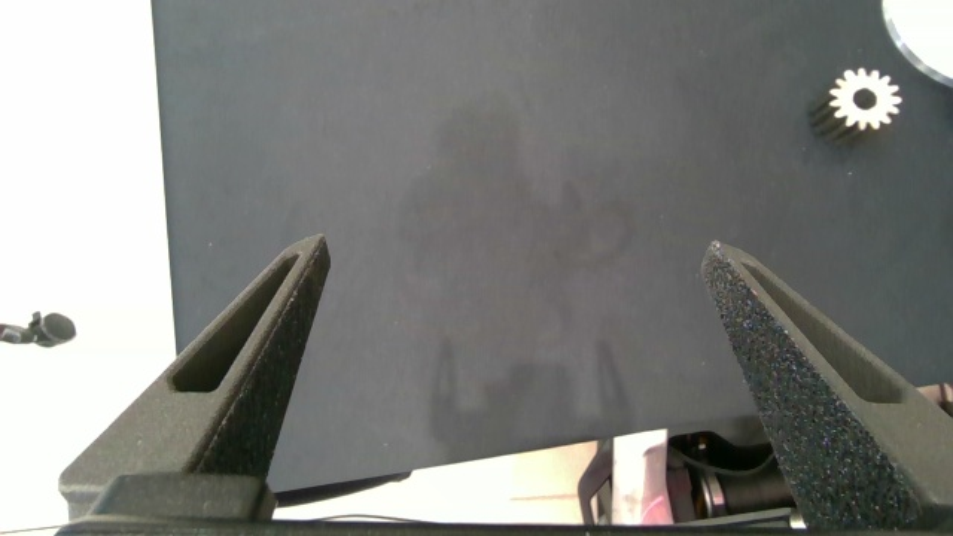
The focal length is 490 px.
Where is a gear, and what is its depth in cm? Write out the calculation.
Pixel: (858, 106)
Opposite edges: (844, 72), (862, 129)
Size in pixels = sqrt((862 - 844)**2 + (129 - 72)**2) = 60 px
Physical size ~ 4.1 cm
Depth = focal length * physical size / size in pixels = 490 * 4.1 / 60 = 33.5 cm
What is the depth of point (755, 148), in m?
0.344
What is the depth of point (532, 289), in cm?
34.4
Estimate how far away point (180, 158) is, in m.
0.382
